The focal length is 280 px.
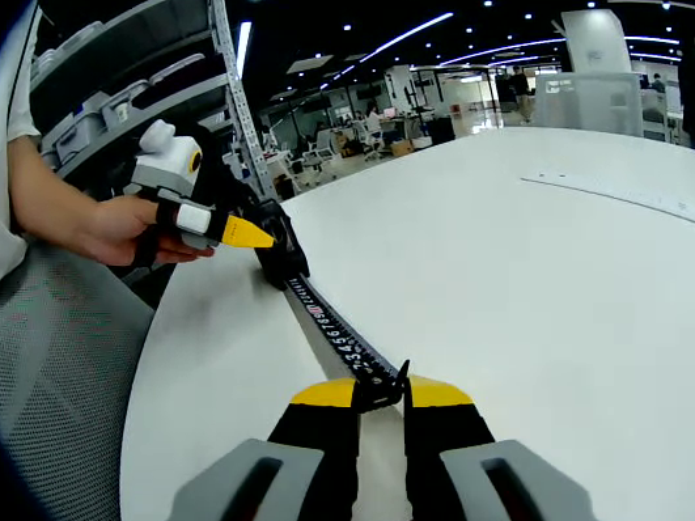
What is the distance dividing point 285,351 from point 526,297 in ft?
0.595

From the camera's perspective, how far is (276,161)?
4.064m

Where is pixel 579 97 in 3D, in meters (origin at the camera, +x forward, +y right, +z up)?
(0.587, 0.793, 0.568)

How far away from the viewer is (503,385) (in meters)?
0.120

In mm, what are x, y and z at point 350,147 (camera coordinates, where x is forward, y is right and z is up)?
(5056, 22, 2174)

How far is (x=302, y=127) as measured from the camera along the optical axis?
5.274 m

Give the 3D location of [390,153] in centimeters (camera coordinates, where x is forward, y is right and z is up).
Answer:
(469.2, 75.2, 191.2)

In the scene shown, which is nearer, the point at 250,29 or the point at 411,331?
the point at 411,331

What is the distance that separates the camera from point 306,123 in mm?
5266

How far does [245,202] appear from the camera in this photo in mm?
1052

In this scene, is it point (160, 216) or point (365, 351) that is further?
point (160, 216)

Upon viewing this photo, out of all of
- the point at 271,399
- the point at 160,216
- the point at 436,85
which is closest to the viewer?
the point at 271,399

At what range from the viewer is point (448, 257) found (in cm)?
24.3

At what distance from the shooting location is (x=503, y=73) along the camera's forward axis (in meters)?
4.266

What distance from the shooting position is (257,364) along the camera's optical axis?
19.7cm

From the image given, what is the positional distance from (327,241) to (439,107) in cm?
556.0

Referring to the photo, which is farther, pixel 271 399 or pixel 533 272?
pixel 533 272

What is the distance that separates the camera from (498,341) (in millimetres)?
147

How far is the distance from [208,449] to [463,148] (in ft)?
2.564

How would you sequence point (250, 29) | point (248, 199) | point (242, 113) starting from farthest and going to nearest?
point (250, 29) > point (248, 199) > point (242, 113)

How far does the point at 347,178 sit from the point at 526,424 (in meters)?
0.656

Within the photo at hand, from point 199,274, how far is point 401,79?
19.693 feet

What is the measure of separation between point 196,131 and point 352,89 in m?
5.276
